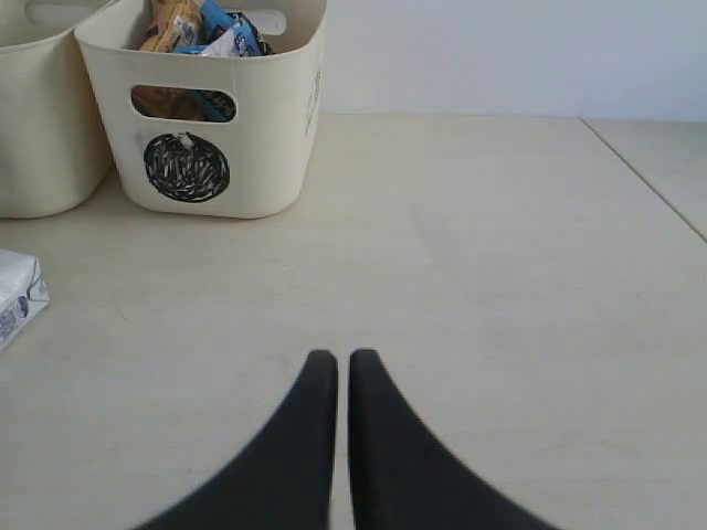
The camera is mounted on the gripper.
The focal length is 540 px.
How far away does the point at [568, 112] sit from the point where this was shot? (in centimeters) Number only. Answer: 69.1
How far away does the point at [206, 146] sit from the point where this was shot? (in centimeters) Number only. Answer: 42.2
How far away does the point at [592, 427] sit from the point where this was shot? (in centimeters) Number only. Answer: 32.1
How far away does the point at [218, 244] sit from the point where this was shot? (in centimeters) Number only. Answer: 44.5
How far away does the point at [669, 105] sit from the point where this was shot? (in centimeters) Number only. Answer: 69.3
How far away does the point at [235, 504] sit from the point where this was shot? (in centimeters) Number only. Answer: 6.3
